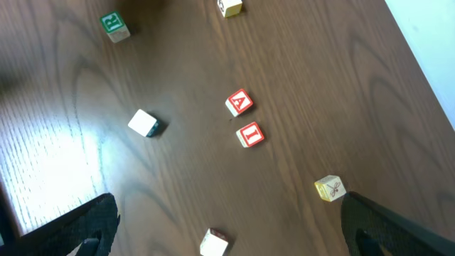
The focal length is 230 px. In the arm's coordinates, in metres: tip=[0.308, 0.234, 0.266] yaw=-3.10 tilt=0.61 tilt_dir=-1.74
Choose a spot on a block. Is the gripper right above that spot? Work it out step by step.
Block: pixel (329, 185)
Spot straight below the gripper: (200, 177)
Error right in the picture: about 0.200 m
Error up in the picture: about -0.010 m
Picture right, in the arm's axes = (cos(yaw), sin(yaw)) = (cos(-3.10), sin(-3.10)) = (-0.999, -0.042)
Picture up, in the arm's axes = (-sin(yaw), cos(yaw)) = (0.042, -0.999)
Move = error right * picture right + error up * picture up = 0.200 * (-0.999, -0.042) + (-0.010) * (0.042, -0.999) = (-0.200, 0.002) m
Target = tip + move = (0.308, 0.234) + (-0.200, 0.002) = (0.108, 0.236) m
Distance to move = sqrt((-0.200)^2 + 0.002^2) = 0.200 m
Lined up (within 0.02 m)? 0.200 >= 0.02, so no
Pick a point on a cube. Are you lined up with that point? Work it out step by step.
Cube: pixel (250, 135)
Spot straight below the gripper: (200, 177)
Error right in the picture: about 0.073 m
Error up in the picture: about 0.065 m
Picture right, in the arm's axes = (cos(yaw), sin(yaw)) = (cos(-3.10), sin(-3.10)) = (-0.999, -0.042)
Picture up, in the arm's axes = (-sin(yaw), cos(yaw)) = (0.042, -0.999)
Move = error right * picture right + error up * picture up = 0.073 * (-0.999, -0.042) + 0.065 * (0.042, -0.999) = (-0.070, -0.068) m
Target = tip + move = (0.308, 0.234) + (-0.070, -0.068) = (0.238, 0.166) m
Distance to move = sqrt((-0.070)^2 + (-0.068)^2) = 0.098 m
Lined up (within 0.02 m)? 0.098 >= 0.02, so no
